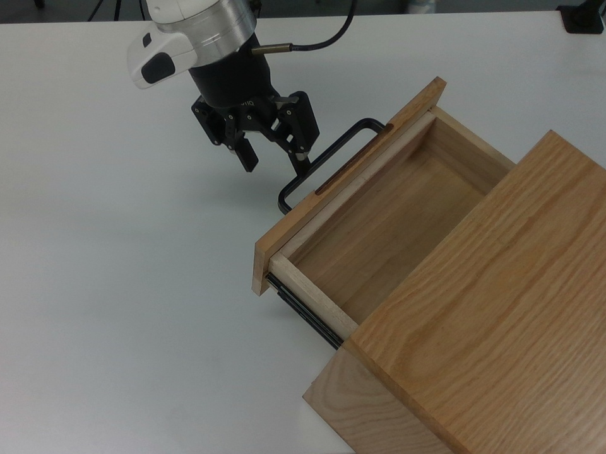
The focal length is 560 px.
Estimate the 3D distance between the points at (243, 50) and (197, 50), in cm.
5.9
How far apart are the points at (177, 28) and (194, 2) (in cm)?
2.9
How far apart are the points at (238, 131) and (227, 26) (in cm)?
15.5
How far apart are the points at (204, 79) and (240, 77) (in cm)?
3.5
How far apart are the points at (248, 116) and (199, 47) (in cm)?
10.0
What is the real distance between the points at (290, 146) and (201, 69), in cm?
12.5
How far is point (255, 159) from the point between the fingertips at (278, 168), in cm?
3.7
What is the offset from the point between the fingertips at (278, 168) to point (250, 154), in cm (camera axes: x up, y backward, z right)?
1.9, -1.3, -3.3
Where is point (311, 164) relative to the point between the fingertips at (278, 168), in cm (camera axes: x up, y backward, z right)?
0.1, 3.5, 3.5
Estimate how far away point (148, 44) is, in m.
0.520
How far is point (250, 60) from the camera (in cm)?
53.8
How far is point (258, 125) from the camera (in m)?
0.588
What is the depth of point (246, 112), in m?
0.585
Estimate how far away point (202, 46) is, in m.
0.506
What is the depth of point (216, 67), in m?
0.533
